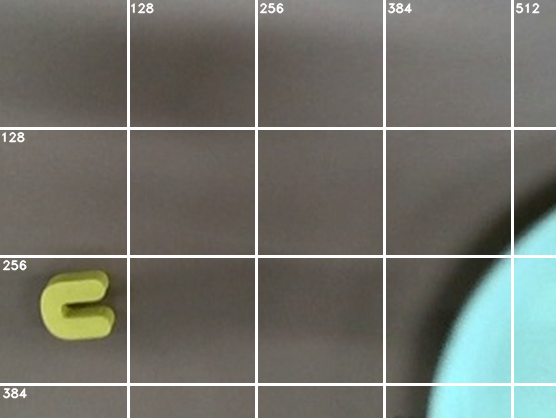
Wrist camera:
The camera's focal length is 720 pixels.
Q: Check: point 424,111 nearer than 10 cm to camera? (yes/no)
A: no
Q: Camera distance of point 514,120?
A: roughly 25.1 cm
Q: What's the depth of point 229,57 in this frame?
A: roughly 23.8 cm
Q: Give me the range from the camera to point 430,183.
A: roughly 25.7 cm
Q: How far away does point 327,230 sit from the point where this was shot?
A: roughly 26.0 cm
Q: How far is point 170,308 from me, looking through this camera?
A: roughly 26.7 cm
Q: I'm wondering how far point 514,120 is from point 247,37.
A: roughly 9.6 cm
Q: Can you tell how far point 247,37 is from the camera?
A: roughly 23.6 cm
